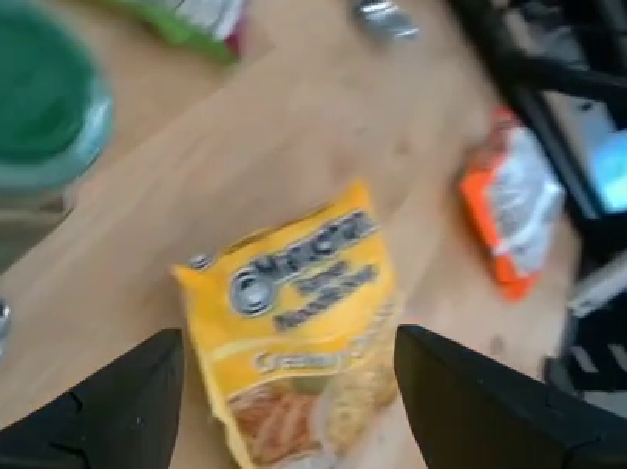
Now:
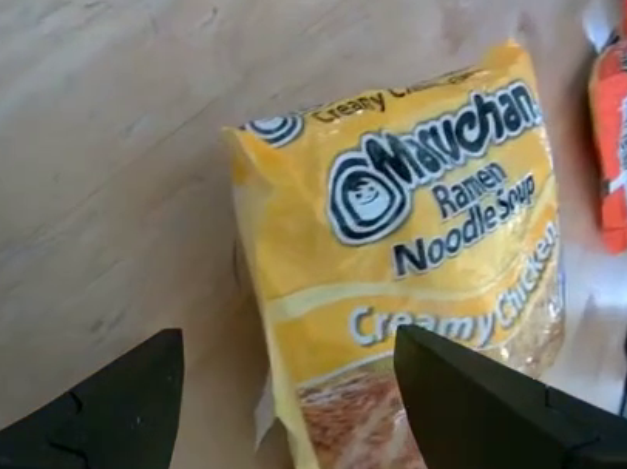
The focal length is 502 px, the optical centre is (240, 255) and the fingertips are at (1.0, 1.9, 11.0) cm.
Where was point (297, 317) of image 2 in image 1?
[223, 359]
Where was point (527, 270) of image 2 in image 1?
[370, 322]
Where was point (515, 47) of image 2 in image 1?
[358, 184]
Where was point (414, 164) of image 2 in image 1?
[284, 269]
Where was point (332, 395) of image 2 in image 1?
[248, 401]
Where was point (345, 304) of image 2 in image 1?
[250, 350]
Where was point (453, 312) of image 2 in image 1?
[319, 350]
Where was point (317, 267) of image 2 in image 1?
[229, 331]
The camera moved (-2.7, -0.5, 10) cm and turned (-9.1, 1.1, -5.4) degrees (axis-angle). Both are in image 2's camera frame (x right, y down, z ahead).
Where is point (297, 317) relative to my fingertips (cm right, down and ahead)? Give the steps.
Match in image 1: (223, 359)
Lens distortion: small
Corrected for the turn = (223, 359) rotated by (9.1, -1.1, 5.4) degrees = (208, 276)
Disparity in x = 208 - 297 = -89 px
Pixels from centre = 208 - 240 = -32 px
Depth = (focal length * move right - pixels from centre * move ahead) / disparity = (502 * (-2.7) - (-32) * 10) / (-89) = (-1355.4 - (-320)) / (-89) = -1035.4 / (-89) = 11.6 cm
Right of the camera = (x - centre x) * depth / focal length = (297 - 240) * 11.6 / 502 = 1.3 cm
Down from the camera = (y - centre y) * depth / focal length = (317 - 255) * 11.6 / 502 = 1.4 cm
From the fingertips = (right, down, depth) - fingertips = (1.3, 1.4, 11.6) - (1.0, 1.9, 11.0) = (0.3, -0.5, 0.6) cm
Between the fingers? maybe
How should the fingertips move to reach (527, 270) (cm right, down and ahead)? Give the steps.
Match in image 1: (370, 322)
Lens distortion: small
Corrected for the turn = (370, 322) rotated by (9.1, -1.1, 5.4) degrees = (355, 253)
Disparity in x = 355 - 527 = -172 px
Pixels from centre = 355 - 240 = 115 px
Depth = (focal length * move right - pixels from centre * move ahead) / disparity = (502 * (-2.7) - 115 * 10) / (-172) = (-1355.4 - 1150) / (-172) = -2505.4 / (-172) = 14.6 cm
Right of the camera = (x - centre x) * depth / focal length = (527 - 240) * 14.6 / 502 = 8.3 cm
Down from the camera = (y - centre y) * depth / focal length = (270 - 255) * 14.6 / 502 = 0.4 cm
From the fingertips = (right, down, depth) - fingertips = (8.3, 0.4, 14.6) - (1.0, 1.9, 11.0) = (7.3, -1.5, 3.6) cm
Between the fingers? no
